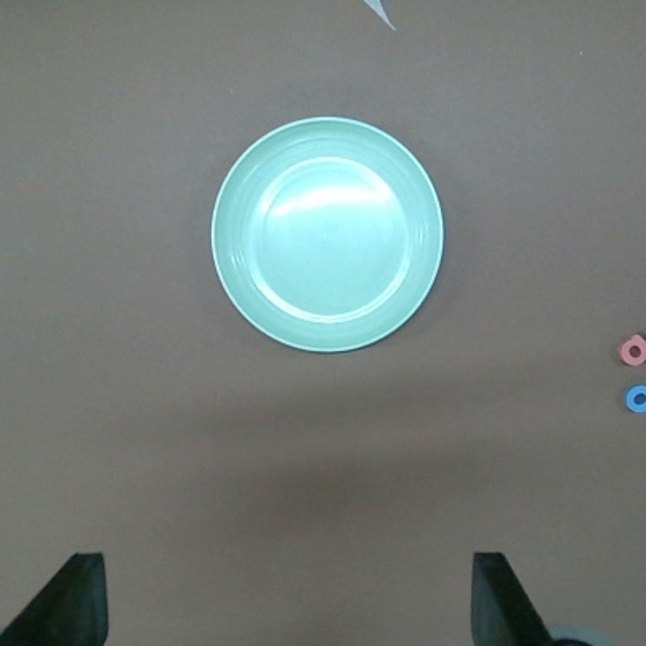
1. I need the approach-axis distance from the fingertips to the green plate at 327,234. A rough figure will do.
16 inches
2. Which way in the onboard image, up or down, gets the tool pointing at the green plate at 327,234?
up
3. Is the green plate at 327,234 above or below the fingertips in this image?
above
